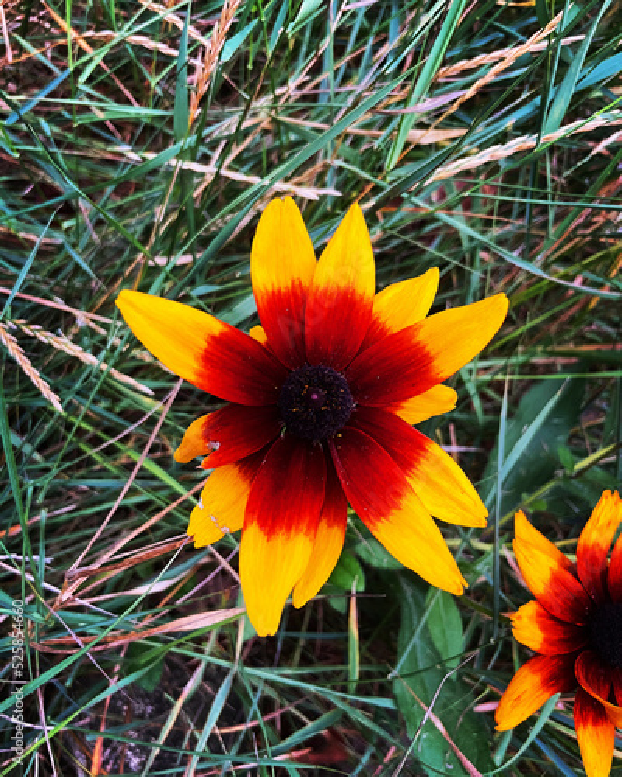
<question>Say which is more distant from the camera: the yellow and red flower at <322, 411> or the dried grass stalk at <76, 353>.</question>
<answer>Measured from the camera, the farther of the yellow and red flower at <322, 411> and the dried grass stalk at <76, 353> is the dried grass stalk.</answer>
<question>Looking at this photo, what's the depth of the flower disc florets at <314, 403>?</question>
<answer>From where the picture was taken, the flower disc florets at <314, 403> is about 8.5 inches away.</answer>
<question>The flower disc florets at <314, 403>: how wide?</question>
<answer>In reality, the flower disc florets at <314, 403> is 0.6 inches wide.</answer>
<question>Say how far the dried grass stalk at <76, 353> is from the yellow and red flower at <322, 411>.</question>
<answer>The straight-line distance between the dried grass stalk at <76, 353> and the yellow and red flower at <322, 411> is 2.8 inches.</answer>
